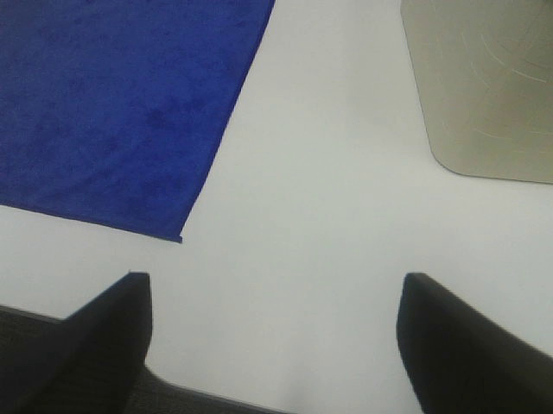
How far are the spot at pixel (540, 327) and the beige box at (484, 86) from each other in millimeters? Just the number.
199
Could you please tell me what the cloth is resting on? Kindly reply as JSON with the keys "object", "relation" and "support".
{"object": "cloth", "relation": "on", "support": "table"}
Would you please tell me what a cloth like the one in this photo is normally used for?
A cloth like this is normally used for wiping or drying things.
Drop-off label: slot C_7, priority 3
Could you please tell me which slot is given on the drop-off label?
The slot given on the label is C_7.
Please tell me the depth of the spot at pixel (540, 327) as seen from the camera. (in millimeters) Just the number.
352
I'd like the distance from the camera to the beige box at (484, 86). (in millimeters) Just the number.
321
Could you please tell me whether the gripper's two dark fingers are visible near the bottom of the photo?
Yes, the two dark fingers are visible near the bottom of the photo.
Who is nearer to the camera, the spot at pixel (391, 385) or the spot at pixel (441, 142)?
spot at pixel (391, 385)
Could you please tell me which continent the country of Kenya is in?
Africa
